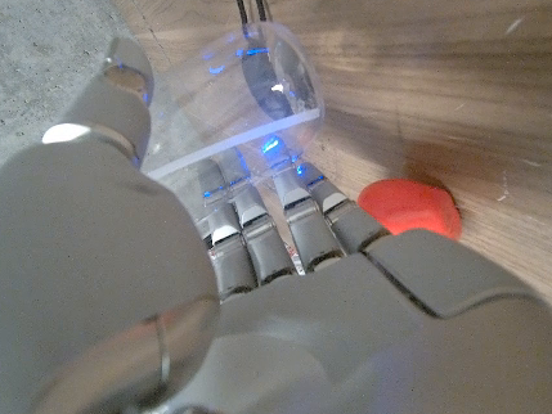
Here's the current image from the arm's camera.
I need the actual distance from the surface at (503, 234) to the surface at (378, 214), not the on-screen one. Report lengths in centimetres.
6.4
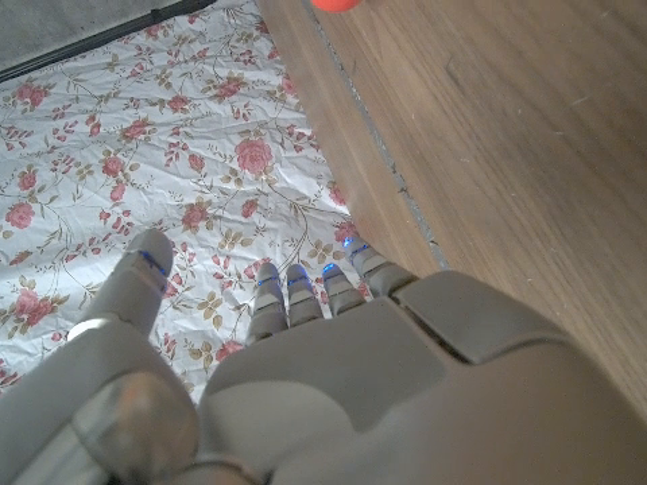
I need the actual distance from the surface at (582, 200) to the surface at (117, 229), not the on-screen one. Report lengths in centimetres.
71.7
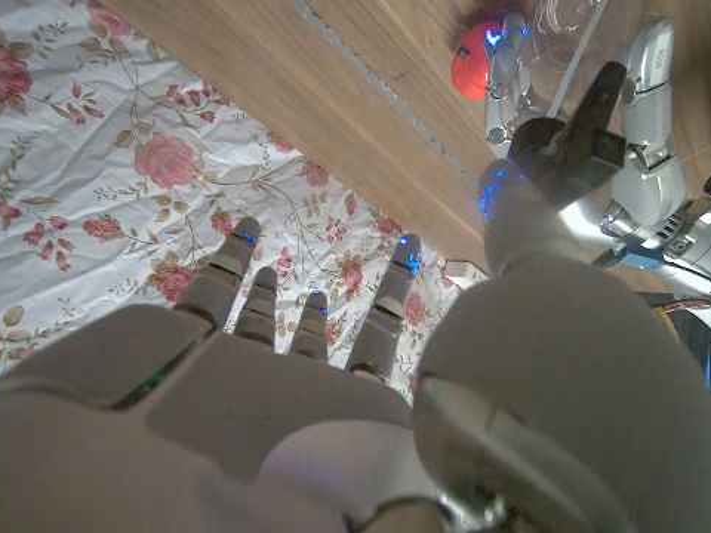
I need the actual distance from the surface at (179, 55) to the surface at (113, 125), not the on-screen one. Report lengths in centimetres.
13.7
